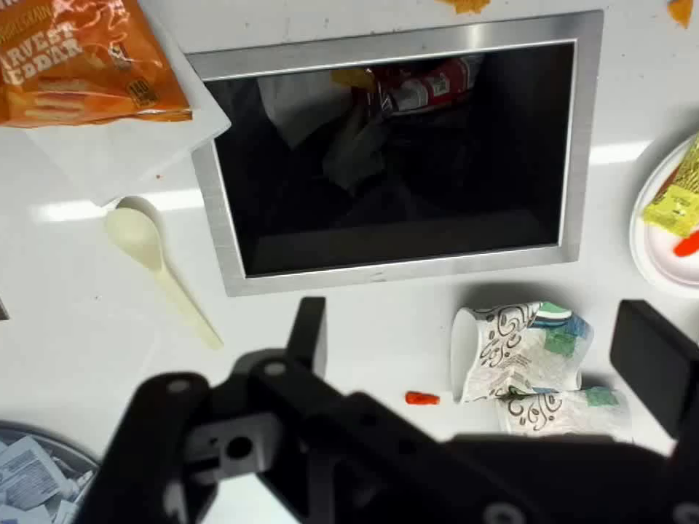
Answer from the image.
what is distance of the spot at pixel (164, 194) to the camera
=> 402 mm or so.
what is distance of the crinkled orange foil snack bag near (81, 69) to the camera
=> 314 mm or so.
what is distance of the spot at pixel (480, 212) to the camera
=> 436 mm or so.
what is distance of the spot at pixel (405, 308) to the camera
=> 452 mm or so.
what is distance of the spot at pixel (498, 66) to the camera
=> 367 mm or so.
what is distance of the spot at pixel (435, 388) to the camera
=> 494 mm or so.
